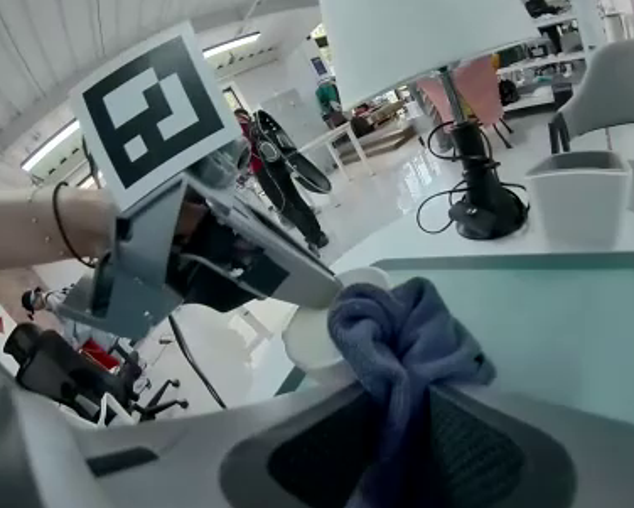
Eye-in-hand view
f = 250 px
the mug seen at (321, 336) z-depth	0.15 m
depth of the spot at (550, 70)	1.77 m
closer one (the bunched dark blue cloth seen at (398, 340), the spot at (412, 110))	the bunched dark blue cloth seen at (398, 340)
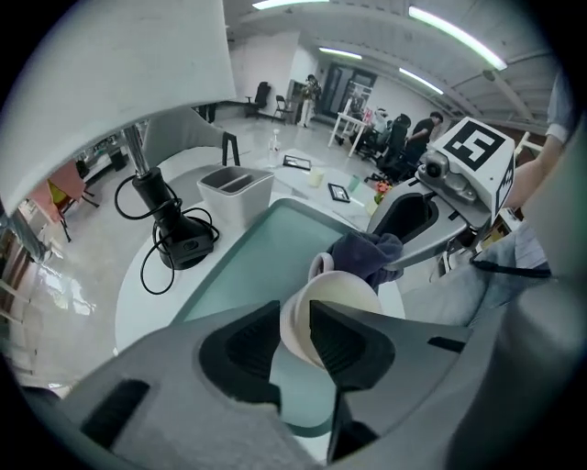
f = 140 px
the green tray seen at (249, 267) z-depth	0.20 m
depth of the white two-slot bin seen at (236, 194)	0.17 m
closer one (the cloth seen at (367, 256), the spot at (254, 198))	the cloth seen at (367, 256)
